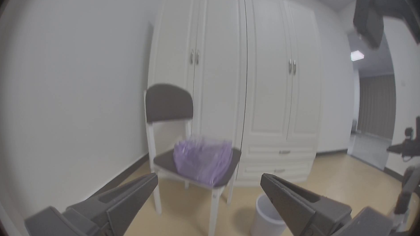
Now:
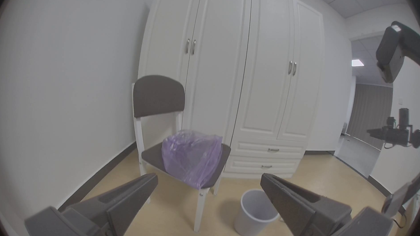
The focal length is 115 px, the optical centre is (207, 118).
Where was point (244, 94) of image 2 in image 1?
[249, 98]
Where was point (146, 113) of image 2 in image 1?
[158, 118]
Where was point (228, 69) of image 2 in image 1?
[231, 76]
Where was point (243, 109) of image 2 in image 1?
[250, 112]
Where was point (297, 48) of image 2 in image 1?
[295, 49]
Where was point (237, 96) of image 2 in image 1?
[243, 100]
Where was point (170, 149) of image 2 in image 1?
[182, 153]
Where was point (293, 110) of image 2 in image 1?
[299, 109]
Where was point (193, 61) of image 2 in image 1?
[198, 71]
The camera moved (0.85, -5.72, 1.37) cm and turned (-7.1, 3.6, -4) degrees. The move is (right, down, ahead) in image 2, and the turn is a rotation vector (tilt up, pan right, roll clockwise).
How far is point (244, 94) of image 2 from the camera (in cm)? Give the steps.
Match in image 1: (249, 98)
Lens distortion: small
Without the rotation = (249, 98) rotated by (7.1, -3.6, 4) degrees = (244, 86)
Shift in y = 86 - 94 = -8 px, too small to triangulate
Depth: about 80.7 cm
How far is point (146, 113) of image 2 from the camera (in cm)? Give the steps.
Match in image 1: (158, 118)
Lens distortion: too large to triangulate
Depth: about 50.3 cm
